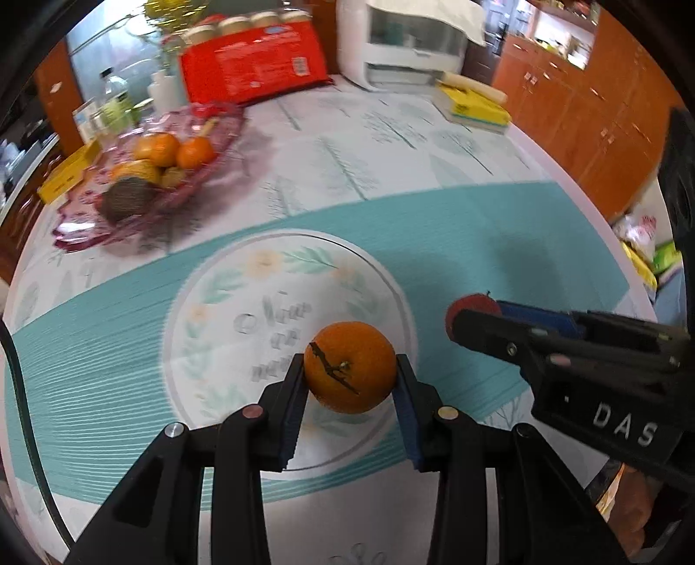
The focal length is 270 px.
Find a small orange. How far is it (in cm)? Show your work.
Pixel: (358, 356)
Opposite edges: (304, 367), (396, 367)
Size in pixels = 396 - 304 = 92 px
Physical size ≈ 3.7 cm
Distance from the camera = focal length × physical size / size in pixels = 270 × 3.7 / 92 = 10.9 cm
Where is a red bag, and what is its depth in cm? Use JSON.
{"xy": [256, 75], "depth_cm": 34.5}
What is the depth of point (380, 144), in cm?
32.5
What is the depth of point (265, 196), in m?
0.264
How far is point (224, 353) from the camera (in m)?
0.184
